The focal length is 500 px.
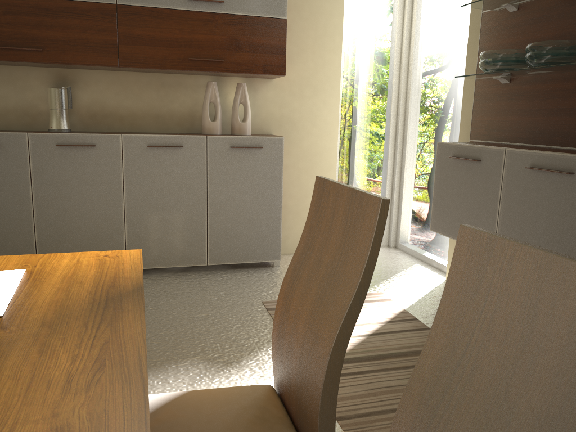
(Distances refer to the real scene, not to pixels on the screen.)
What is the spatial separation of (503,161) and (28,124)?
3126 mm

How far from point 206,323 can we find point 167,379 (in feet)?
2.08

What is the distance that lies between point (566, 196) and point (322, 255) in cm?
158

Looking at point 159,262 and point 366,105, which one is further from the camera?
point 366,105

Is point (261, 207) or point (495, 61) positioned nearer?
point (495, 61)

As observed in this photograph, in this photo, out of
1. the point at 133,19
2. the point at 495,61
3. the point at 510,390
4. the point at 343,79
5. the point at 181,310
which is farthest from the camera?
the point at 343,79

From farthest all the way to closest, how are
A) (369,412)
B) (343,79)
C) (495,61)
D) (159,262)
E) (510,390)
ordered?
(343,79)
(159,262)
(495,61)
(369,412)
(510,390)

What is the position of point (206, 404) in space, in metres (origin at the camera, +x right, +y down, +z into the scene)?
(-0.19, 0.45, 1.18)

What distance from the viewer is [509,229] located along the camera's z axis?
253cm

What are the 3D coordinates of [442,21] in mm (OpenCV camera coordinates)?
(1198, -1508, 3871)

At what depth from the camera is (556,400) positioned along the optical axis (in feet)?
1.69

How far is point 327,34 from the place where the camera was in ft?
13.2

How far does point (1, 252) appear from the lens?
333 centimetres

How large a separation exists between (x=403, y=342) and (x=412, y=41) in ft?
8.96

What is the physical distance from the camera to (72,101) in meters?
3.59

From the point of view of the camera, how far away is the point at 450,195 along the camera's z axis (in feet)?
9.85

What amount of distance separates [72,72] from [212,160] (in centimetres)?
117

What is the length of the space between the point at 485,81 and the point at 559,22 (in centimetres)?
61

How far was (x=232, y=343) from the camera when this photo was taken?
258cm

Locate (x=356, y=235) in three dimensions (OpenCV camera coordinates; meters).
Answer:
(0.13, 0.04, 0.98)

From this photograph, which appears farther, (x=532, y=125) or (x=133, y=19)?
(x=133, y=19)

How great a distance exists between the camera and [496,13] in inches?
121

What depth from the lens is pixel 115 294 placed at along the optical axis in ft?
3.37
